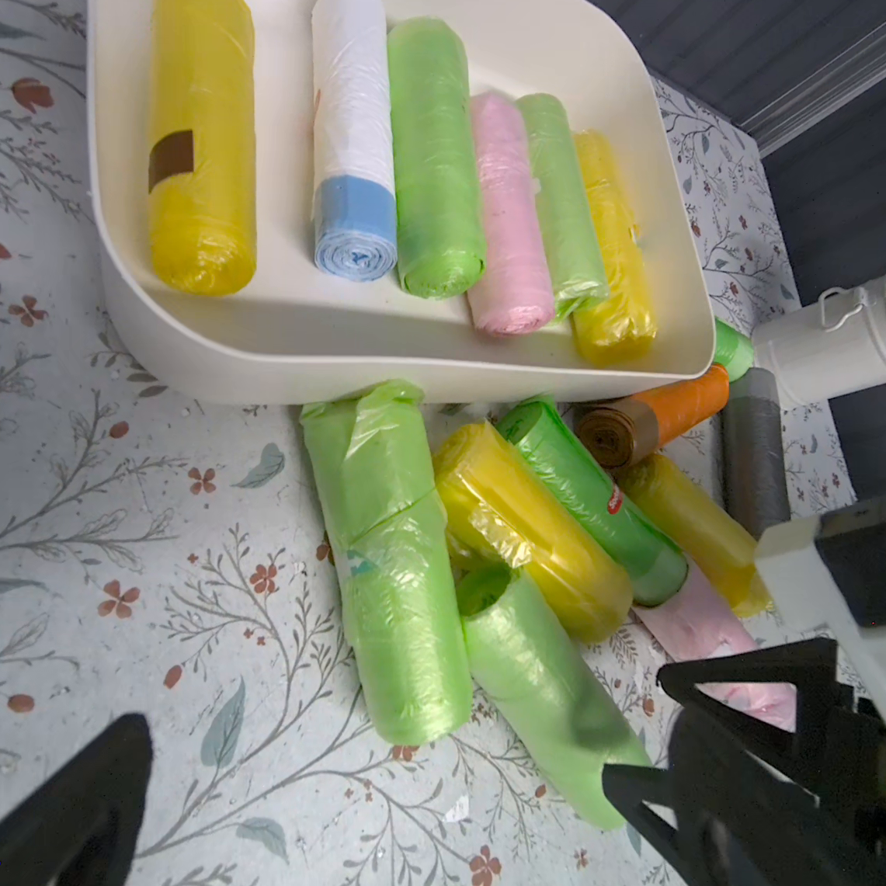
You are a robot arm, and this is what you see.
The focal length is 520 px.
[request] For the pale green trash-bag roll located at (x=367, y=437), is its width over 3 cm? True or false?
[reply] True.
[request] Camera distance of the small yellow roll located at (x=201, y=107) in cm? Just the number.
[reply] 21.9
